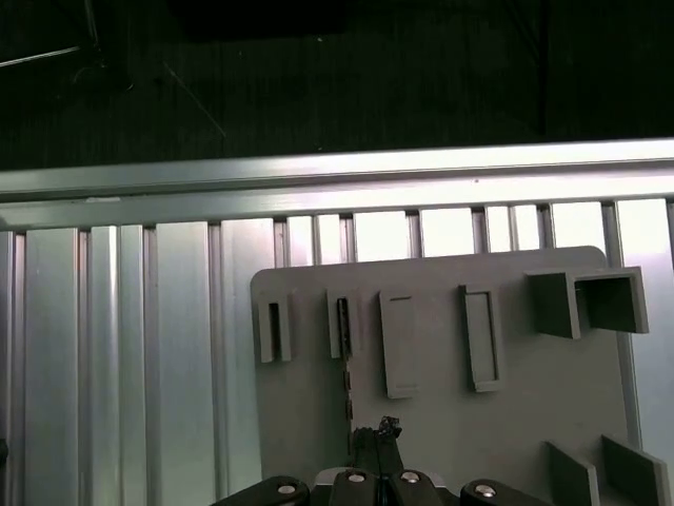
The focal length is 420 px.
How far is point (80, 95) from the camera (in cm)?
108.3
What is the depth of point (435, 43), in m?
1.086
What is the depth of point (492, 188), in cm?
25.1
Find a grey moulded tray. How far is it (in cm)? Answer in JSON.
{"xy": [486, 350], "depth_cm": 22.8}
